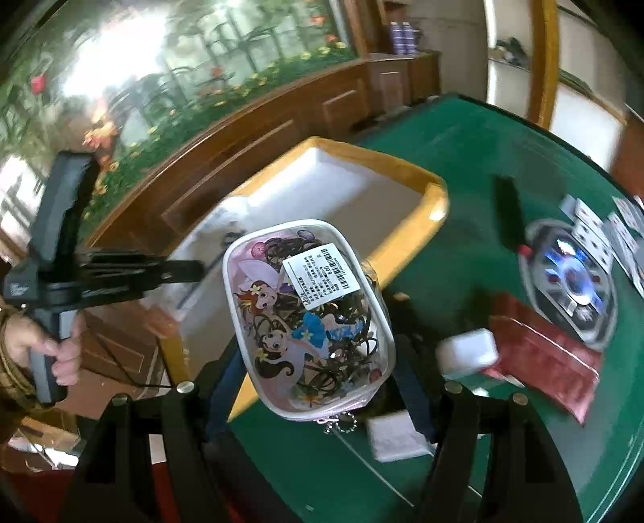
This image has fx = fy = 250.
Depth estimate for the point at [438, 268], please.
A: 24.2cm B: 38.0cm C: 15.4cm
A
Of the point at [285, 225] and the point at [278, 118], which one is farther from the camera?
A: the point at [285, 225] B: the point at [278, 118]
B
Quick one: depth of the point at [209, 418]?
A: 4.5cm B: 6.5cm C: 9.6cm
B
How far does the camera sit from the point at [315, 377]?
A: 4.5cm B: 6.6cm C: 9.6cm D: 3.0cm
C
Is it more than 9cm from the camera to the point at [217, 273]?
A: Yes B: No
A
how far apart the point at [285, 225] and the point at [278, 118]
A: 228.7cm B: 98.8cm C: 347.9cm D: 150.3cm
B
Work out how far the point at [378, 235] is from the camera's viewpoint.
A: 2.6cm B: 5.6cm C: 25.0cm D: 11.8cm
C
